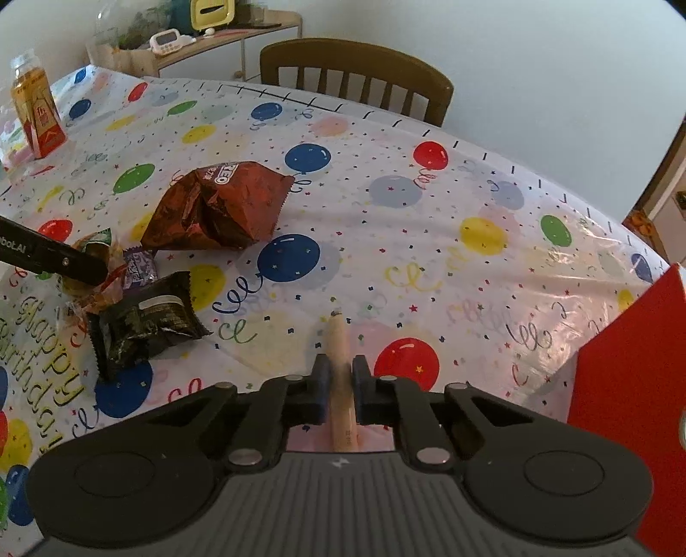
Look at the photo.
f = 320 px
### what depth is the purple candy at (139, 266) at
around 19.3cm

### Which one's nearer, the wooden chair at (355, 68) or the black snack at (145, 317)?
the black snack

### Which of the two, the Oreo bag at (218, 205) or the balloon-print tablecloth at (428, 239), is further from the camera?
the balloon-print tablecloth

